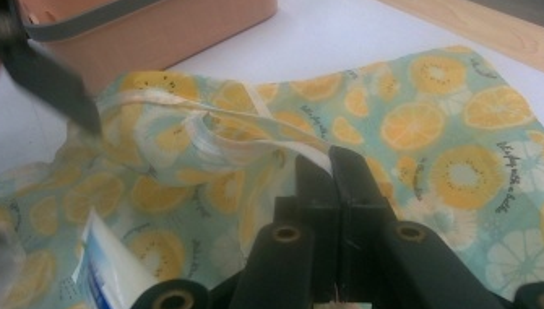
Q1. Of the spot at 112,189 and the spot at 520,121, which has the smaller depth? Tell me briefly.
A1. Should be the spot at 520,121.

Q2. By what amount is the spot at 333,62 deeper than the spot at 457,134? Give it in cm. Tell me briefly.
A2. 11.3 centimeters more distance.

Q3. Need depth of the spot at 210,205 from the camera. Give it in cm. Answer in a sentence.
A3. That's 24.9 centimeters.

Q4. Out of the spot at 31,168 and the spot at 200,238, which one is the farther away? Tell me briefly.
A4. The spot at 31,168, by depth.

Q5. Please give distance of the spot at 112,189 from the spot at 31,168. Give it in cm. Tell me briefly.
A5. ~7.8 centimeters

